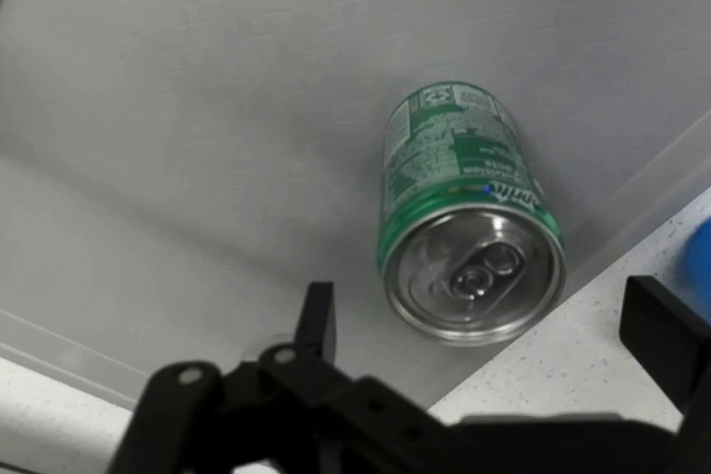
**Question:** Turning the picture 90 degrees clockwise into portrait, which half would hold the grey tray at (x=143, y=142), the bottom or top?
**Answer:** top

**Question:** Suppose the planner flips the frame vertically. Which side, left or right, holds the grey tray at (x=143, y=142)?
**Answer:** left

